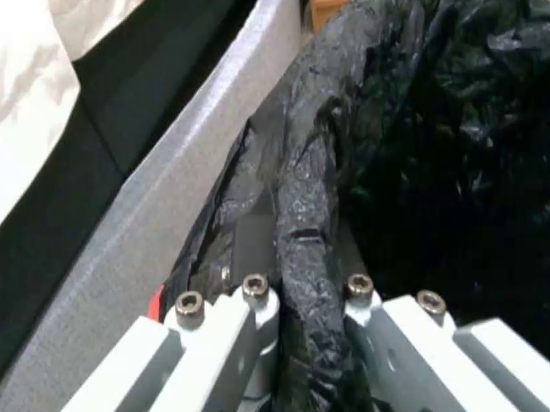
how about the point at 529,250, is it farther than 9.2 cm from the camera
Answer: Yes
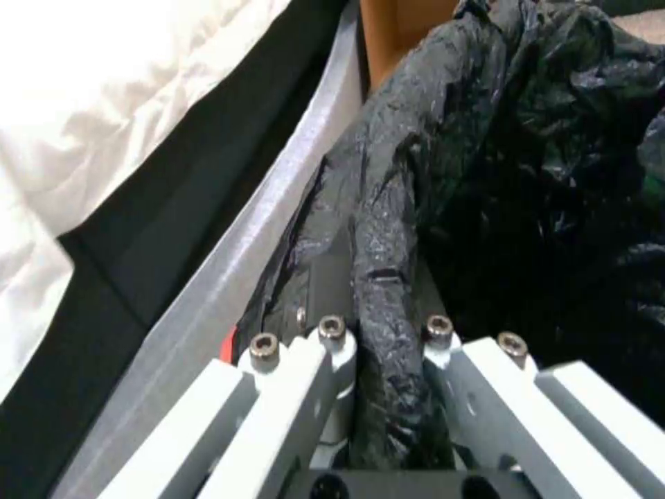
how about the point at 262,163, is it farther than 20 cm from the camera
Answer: Yes
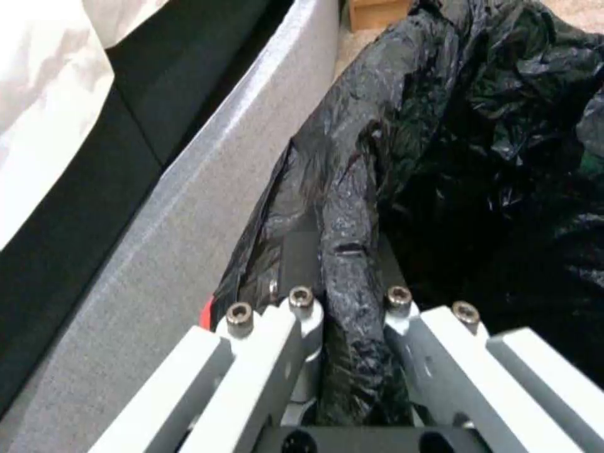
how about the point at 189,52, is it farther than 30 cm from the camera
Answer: Yes
